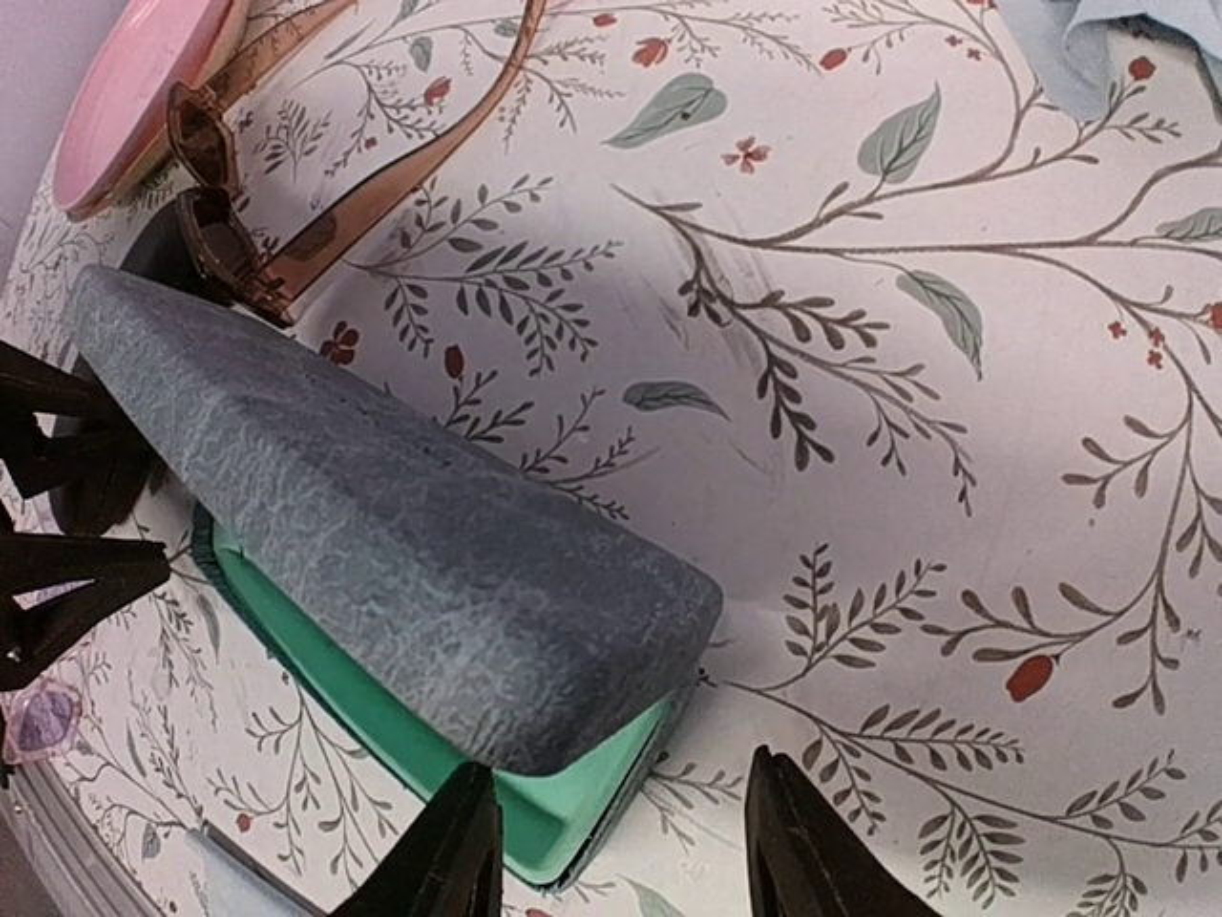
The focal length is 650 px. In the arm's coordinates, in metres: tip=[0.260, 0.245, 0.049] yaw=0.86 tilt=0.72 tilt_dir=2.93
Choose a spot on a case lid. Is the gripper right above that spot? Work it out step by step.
Case lid: at (384, 554)
Spot straight below the gripper: (697, 727)
Offset right in the picture ≈ -0.009 m
Offset up in the picture ≈ 0.037 m
Picture right, in the arm's axes = (cos(yaw), sin(yaw)) = (cos(0.86), sin(0.86)) = (0.652, 0.758)
Picture up, in the arm's axes = (-sin(yaw), cos(yaw)) = (-0.758, 0.652)
Move = offset right * picture right + offset up * picture up = -0.009 * (0.652, 0.758) + 0.037 * (-0.758, 0.652) = (-0.034, 0.017) m
New position = tip + move = (0.260, 0.245) + (-0.034, 0.017) = (0.226, 0.262) m
Length of the move = sqrt((-0.034)^2 + 0.017^2) = 0.038 m
Lined up (within 0.02 m)? 0.038 >= 0.02, so no
